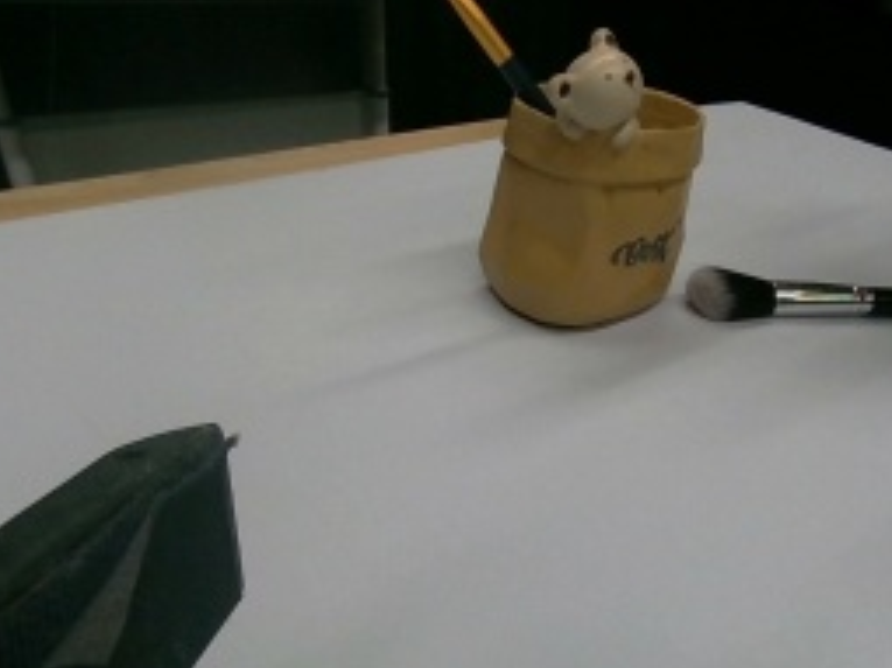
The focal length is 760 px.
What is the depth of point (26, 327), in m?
0.271
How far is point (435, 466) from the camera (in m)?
0.230
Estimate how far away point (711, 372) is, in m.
0.288
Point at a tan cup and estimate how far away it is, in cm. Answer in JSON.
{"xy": [585, 222], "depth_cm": 27.6}
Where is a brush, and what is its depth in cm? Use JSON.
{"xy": [729, 295], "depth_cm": 31.5}
